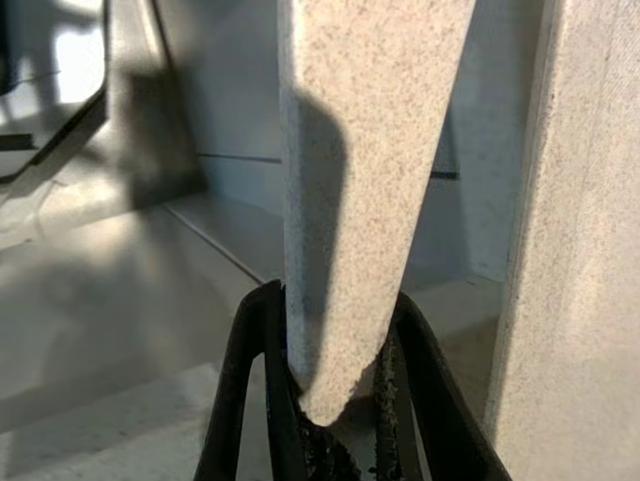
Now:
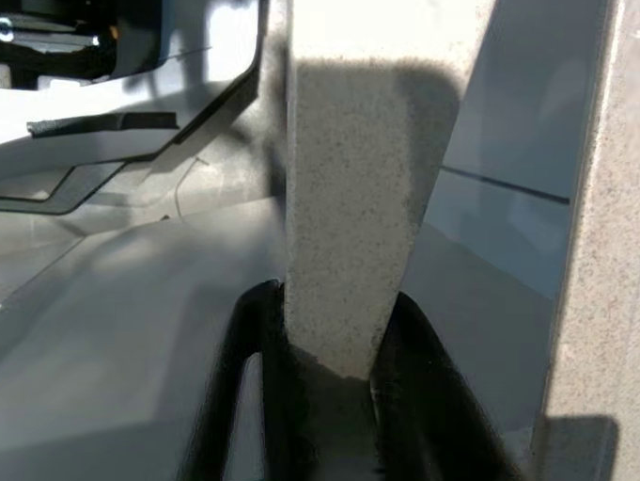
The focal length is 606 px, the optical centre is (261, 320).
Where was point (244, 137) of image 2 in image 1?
[99, 158]
